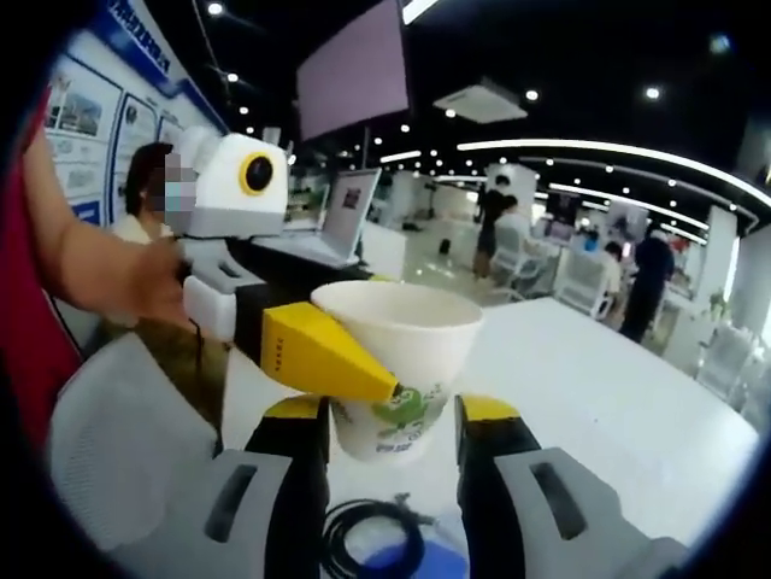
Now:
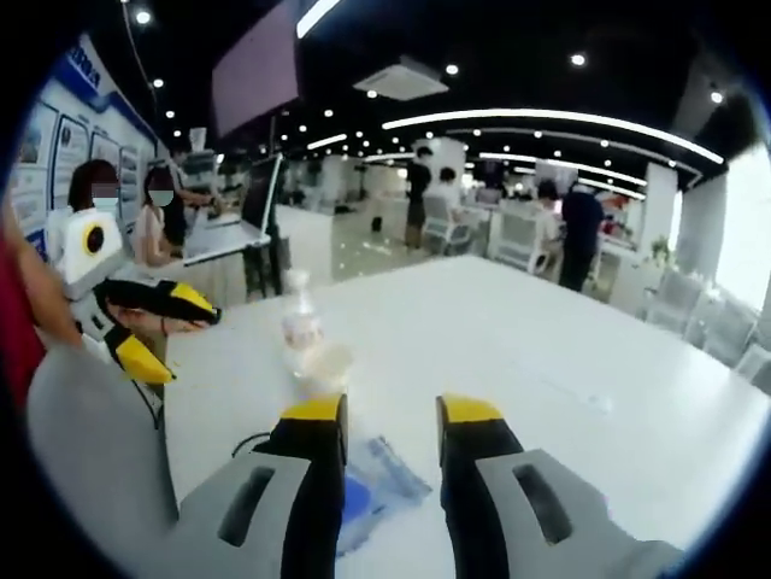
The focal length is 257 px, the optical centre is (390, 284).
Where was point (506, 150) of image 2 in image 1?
[577, 182]
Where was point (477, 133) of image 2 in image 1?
[550, 162]
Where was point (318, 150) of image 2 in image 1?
[391, 164]
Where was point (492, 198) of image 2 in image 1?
[563, 234]
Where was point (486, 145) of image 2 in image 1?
[557, 176]
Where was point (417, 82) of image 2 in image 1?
[496, 105]
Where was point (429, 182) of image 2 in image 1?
[503, 211]
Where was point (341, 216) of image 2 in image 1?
[410, 234]
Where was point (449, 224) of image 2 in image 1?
[520, 258]
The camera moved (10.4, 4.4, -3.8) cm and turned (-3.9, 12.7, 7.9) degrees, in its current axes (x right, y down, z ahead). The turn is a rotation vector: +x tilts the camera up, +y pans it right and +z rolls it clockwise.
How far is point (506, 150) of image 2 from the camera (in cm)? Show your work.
In image 1: (577, 182)
Lens distortion: too large to triangulate
Depth: about 469.4 cm
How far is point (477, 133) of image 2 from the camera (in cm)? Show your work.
In image 1: (550, 162)
Lens distortion: too large to triangulate
Depth: about 470.2 cm
